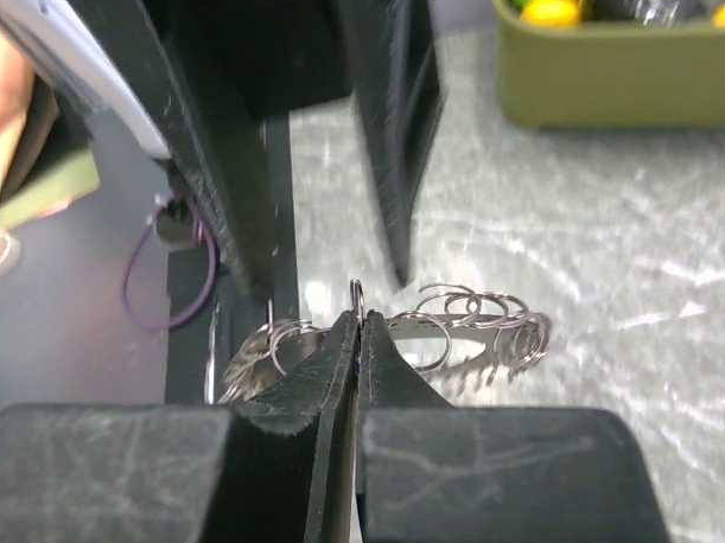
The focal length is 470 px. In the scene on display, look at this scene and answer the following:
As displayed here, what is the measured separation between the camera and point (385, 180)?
4.98 inches

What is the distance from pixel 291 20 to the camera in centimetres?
14.7

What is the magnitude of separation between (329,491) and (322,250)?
52.3cm

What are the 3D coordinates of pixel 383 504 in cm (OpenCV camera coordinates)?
(0.1, 1.5, 3.0)

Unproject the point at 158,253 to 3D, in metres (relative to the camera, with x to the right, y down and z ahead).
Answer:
(-0.266, -0.024, 0.614)

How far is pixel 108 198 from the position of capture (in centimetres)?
67.3

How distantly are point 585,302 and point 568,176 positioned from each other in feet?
0.562

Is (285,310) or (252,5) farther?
(285,310)

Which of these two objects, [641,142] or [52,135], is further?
[52,135]

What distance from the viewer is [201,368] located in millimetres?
531

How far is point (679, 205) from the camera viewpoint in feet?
1.731

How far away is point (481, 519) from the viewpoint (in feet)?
0.096

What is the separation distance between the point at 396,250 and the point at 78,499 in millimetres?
108

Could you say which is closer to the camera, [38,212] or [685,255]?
[685,255]

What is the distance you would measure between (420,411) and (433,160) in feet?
1.995

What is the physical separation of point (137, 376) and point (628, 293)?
1.820ft

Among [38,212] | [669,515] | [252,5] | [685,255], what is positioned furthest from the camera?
[38,212]

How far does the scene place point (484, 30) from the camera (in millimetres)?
713

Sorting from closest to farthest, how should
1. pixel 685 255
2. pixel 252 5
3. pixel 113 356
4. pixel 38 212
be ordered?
pixel 252 5
pixel 685 255
pixel 113 356
pixel 38 212

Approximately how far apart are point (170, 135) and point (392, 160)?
0.062 m

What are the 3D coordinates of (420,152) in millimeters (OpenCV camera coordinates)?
(19, -40, 154)

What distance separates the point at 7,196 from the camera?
0.700m

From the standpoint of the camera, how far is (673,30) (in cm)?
42.9
